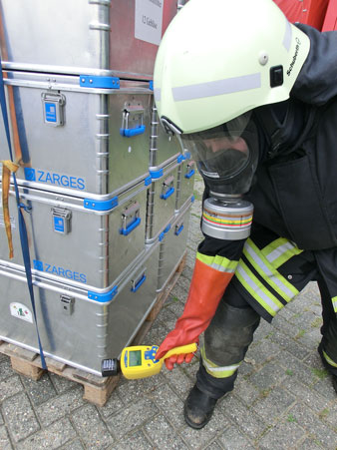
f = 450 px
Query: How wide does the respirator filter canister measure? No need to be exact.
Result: 12 cm.
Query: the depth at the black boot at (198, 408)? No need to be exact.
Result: 136 cm.
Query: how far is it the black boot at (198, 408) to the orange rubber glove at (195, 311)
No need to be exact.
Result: 39 cm.
